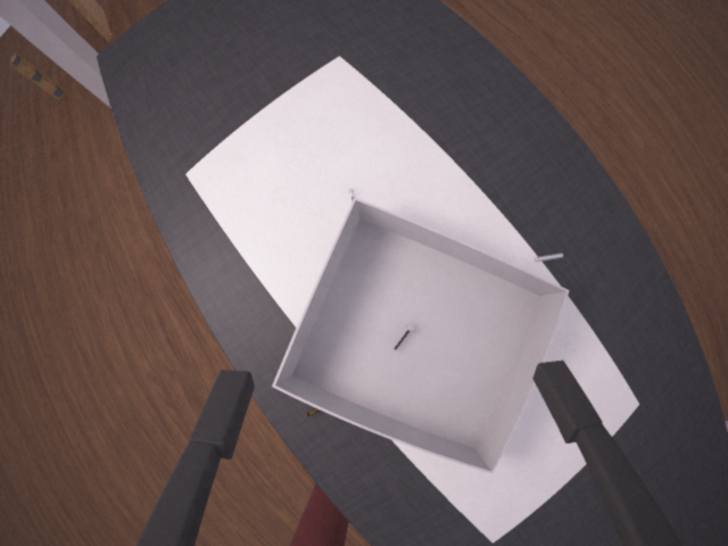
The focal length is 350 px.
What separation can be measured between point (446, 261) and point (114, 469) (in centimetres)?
160.3

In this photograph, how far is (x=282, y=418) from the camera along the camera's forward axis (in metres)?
0.353

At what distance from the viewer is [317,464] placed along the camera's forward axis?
34.4cm

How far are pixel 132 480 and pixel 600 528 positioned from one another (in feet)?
5.180

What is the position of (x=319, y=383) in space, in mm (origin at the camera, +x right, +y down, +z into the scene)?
(-47, 115, 352)

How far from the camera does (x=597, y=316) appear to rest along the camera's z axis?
1.138 ft

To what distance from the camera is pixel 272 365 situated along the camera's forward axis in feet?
1.182

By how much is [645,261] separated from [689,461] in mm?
324

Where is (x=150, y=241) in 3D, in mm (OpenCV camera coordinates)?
(-819, -120, 1179)

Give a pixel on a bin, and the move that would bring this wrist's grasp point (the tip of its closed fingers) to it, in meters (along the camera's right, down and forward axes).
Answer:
(451, 348), offset (0.079, 0.045, 0.246)

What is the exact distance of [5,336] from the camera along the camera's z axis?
118.2 cm

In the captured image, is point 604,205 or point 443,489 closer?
point 443,489

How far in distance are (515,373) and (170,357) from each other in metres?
1.187

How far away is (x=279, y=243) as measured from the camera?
375 mm

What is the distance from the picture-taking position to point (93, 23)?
3.896ft

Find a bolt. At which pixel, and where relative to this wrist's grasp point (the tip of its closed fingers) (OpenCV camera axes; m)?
[408, 330], offset (0.034, 0.025, 0.244)

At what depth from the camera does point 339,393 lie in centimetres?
35.0

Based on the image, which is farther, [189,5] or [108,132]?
[108,132]

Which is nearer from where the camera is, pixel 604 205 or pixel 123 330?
pixel 604 205
